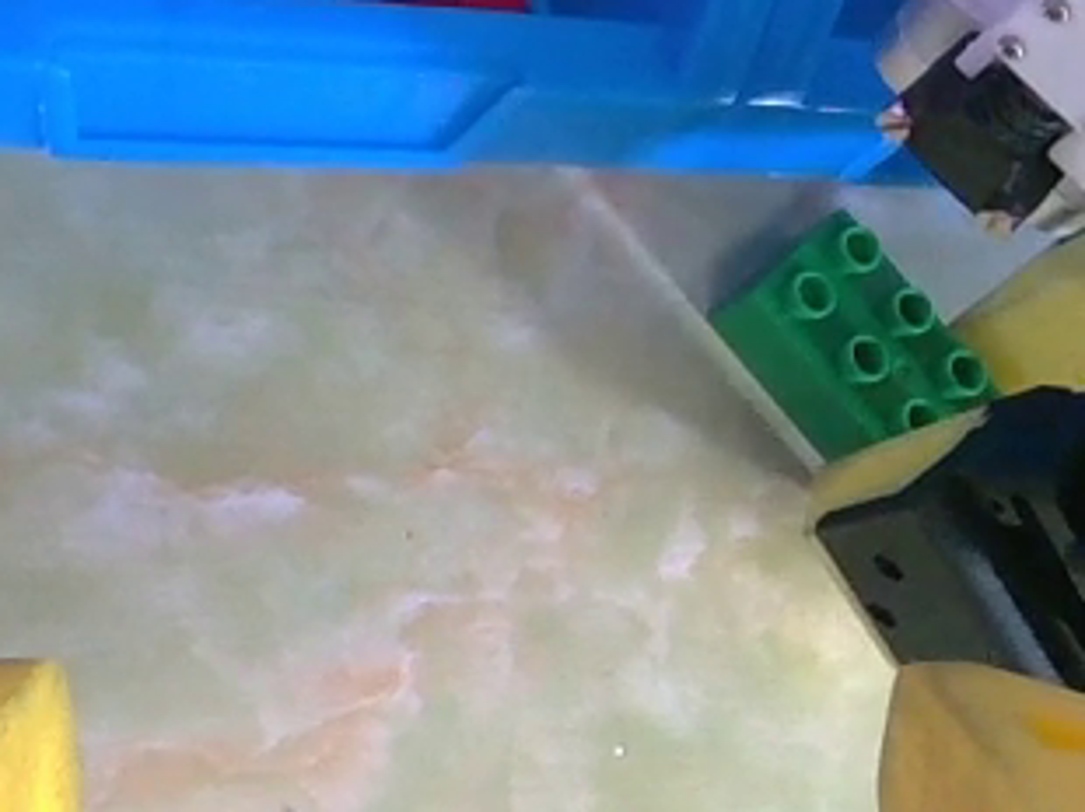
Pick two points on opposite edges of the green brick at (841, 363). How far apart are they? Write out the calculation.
Real size ≈ 3.6 cm
Opposite edges: (787, 410), (923, 295)
Size in pixels = √((923 − 787)² + (410 − 295)²) = 178 px
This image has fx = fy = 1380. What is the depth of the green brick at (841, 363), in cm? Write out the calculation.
Distance from the camera = focal length × real size / size in pixels = 1380 × 3.6 / 178 = 27.9 cm
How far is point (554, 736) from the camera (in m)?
0.24
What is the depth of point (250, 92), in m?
0.22
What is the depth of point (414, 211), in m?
0.27
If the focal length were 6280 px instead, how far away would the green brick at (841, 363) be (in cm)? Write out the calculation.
Distance from the camera = focal length × real size / size in pixels = 6280 × 3.6 / 178 = 127.0 cm
